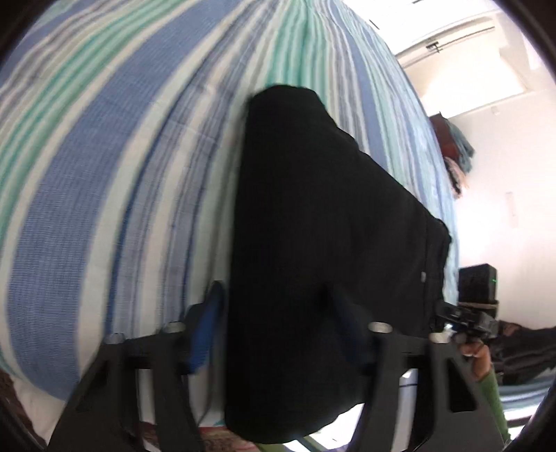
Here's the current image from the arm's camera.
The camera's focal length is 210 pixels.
camera-nearest of the spot at (291, 118) and the striped bedspread @ (104, 173): the striped bedspread @ (104, 173)
